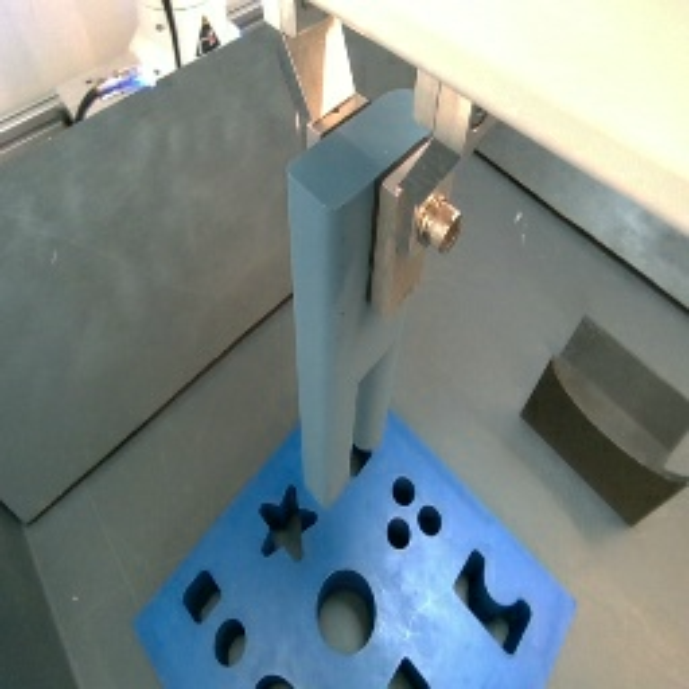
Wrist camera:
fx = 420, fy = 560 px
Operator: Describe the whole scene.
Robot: A metal gripper holds a grey-blue piece with two prongs above a blue board that has cut-outs in various shapes, including a star and circles. The board lies on a grey surface with grey panels around it, and a dark block with a curved face sits to the right. Part of some white equipment is visible in the background at the top left.
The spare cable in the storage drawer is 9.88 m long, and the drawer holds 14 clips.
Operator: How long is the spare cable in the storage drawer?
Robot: The spare cable is 9.88 m long.
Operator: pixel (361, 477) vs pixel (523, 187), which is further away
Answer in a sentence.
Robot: That's pixel (523, 187).
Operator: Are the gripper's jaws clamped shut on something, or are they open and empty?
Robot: The gripper is closed around an object it is holding.
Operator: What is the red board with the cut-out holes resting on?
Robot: The board with the cut-out holes is blue, not red, and it rests on a grey surface.
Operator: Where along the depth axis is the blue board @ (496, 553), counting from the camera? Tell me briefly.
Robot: 320 mm or so.
